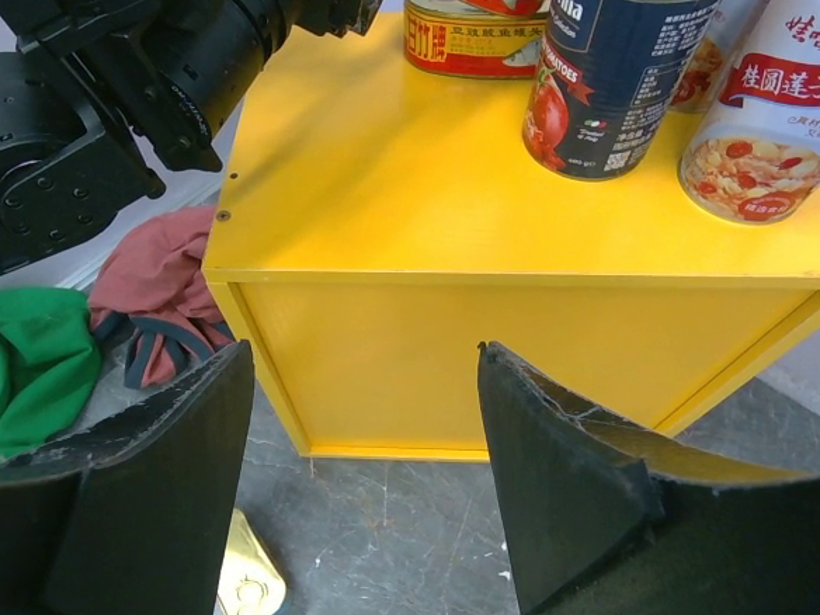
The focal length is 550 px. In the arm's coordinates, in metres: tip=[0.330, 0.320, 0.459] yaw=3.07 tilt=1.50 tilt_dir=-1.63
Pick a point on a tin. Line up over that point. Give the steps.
Tin: at (452, 38)
Going straight down, the gripper lands at: (386, 587)
Gap right in the image ≈ 0.051 m
Gap up in the image ≈ 0.257 m
Image right, in the arm's axes = (cos(yaw), sin(yaw)) = (cos(3.07), sin(3.07)) = (-0.997, 0.072)
Image up, in the arm's axes = (-sin(yaw), cos(yaw)) = (-0.072, -0.997)
Move = gap right × image right + gap up × image up = 0.051 × (-0.997, 0.072) + 0.257 × (-0.072, -0.997) = (-0.069, -0.253) m
New position = tip + move = (0.330, 0.320) + (-0.069, -0.253) = (0.261, 0.067) m
Distance to move = √((-0.069)² + (-0.253)²) = 0.262 m
Lined up already (within 0.02 m)? 0.262 ≥ 0.02, so no
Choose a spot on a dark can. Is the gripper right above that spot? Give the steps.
Dark can: at (628, 20)
Going straight down, the gripper lands at: (386, 587)
Gap right in the image ≈ 0.112 m
Gap up in the image ≈ 0.158 m
Image right, in the arm's axes = (cos(yaw), sin(yaw)) = (cos(3.07), sin(3.07)) = (-0.997, 0.072)
Image up, in the arm's axes = (-sin(yaw), cos(yaw)) = (-0.072, -0.997)
Move = gap right × image right + gap up × image up = 0.112 × (-0.997, 0.072) + 0.158 × (-0.072, -0.997) = (-0.123, -0.149) m
New position = tip + move = (0.330, 0.320) + (-0.123, -0.149) = (0.207, 0.171) m
Distance to move = √((-0.123)² + (-0.149)²) = 0.193 m
Lined up (within 0.02 m)? 0.193 ≥ 0.02, so no
